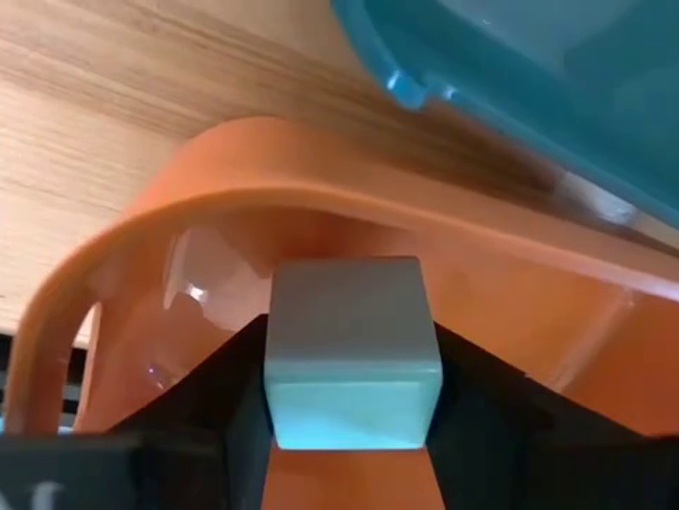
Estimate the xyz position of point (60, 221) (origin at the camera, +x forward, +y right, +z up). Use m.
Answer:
(0.101, -0.065, 0.008)

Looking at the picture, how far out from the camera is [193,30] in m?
0.085

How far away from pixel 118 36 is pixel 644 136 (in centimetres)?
11.8

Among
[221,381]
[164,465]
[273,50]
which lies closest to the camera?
[164,465]

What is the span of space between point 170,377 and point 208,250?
3.9cm

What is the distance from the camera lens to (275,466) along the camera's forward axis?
0.126 metres

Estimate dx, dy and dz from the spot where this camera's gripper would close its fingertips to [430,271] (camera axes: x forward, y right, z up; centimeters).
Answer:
(0.8, 2.1, 1.4)

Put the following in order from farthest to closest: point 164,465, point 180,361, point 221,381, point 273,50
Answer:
point 180,361
point 273,50
point 221,381
point 164,465

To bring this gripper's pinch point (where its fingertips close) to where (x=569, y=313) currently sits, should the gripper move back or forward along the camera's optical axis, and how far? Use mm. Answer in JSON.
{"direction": "forward", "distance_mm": 22}

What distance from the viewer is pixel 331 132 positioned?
100 millimetres

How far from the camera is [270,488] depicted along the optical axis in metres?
0.122

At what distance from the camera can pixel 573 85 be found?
103 millimetres

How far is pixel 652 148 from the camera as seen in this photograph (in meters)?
0.114

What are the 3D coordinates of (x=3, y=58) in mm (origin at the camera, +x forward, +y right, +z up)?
(82, -65, 38)

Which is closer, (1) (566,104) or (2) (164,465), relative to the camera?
(2) (164,465)

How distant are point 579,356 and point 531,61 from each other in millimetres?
86

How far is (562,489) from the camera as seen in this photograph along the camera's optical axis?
0.173 ft

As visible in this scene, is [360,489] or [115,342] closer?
[115,342]

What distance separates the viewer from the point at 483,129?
0.350ft

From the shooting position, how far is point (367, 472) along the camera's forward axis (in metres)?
0.136

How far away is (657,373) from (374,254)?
0.078 m

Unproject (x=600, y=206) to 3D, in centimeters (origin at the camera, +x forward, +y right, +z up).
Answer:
(12.4, 6.7, 1.3)

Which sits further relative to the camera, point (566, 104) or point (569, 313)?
point (569, 313)

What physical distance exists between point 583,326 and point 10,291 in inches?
6.08

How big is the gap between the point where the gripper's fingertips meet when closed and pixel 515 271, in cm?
4.7

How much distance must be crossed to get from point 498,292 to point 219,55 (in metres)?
0.090

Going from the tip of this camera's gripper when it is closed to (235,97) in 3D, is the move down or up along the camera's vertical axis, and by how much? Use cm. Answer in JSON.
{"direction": "up", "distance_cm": 5.0}
